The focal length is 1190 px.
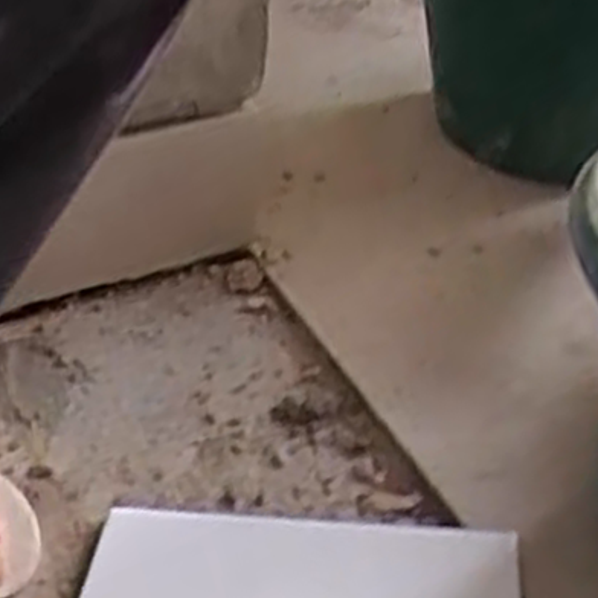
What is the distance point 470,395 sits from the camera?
2.089ft

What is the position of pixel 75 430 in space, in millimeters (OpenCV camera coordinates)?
(-117, 69, 623)

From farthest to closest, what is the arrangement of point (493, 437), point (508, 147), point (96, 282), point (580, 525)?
point (508, 147), point (96, 282), point (493, 437), point (580, 525)

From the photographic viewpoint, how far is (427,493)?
1.928 ft

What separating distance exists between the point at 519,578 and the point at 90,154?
0.282m

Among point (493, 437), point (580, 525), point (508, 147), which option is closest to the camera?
point (580, 525)

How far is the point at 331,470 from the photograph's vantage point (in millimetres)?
609

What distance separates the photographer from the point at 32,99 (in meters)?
0.373

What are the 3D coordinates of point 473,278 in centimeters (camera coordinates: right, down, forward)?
(10.6, -1.2, 71.6)

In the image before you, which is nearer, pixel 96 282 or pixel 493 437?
pixel 493 437

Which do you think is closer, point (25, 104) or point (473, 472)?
point (25, 104)

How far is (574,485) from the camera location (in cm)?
57.6

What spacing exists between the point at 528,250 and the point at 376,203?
4.11 inches

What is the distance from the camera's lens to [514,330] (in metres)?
0.675

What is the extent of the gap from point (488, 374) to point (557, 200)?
0.168m

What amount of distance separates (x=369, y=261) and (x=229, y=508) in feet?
0.682

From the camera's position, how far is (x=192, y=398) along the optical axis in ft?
2.128

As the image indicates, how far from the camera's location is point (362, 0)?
997mm

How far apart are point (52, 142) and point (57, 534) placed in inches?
9.51

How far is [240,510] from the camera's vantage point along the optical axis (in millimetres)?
586

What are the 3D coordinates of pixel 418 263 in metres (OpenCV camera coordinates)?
(0.074, -0.022, 0.731)

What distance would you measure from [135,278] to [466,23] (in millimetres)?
292

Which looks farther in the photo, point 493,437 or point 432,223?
point 432,223
